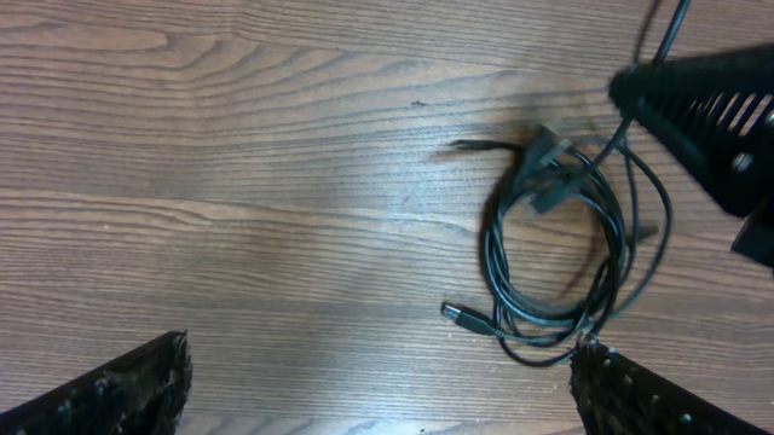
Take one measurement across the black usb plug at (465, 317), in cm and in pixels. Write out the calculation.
Real size ≈ 4.8 cm
Endpoints: (441, 308), (496, 330)
Apparent size = √((496 − 441)² + (330 − 308)²) = 59 px
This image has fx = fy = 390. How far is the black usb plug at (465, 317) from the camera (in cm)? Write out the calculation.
Distance = focal length × real size / apparent size = 390 × 4.8 / 59 = 31.7 cm
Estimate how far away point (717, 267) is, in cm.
33.0
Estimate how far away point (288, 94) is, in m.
0.297
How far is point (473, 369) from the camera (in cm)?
31.3
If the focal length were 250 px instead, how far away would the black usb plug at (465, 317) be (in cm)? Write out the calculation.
Distance = focal length × real size / apparent size = 250 × 4.8 / 59 = 20.3 cm
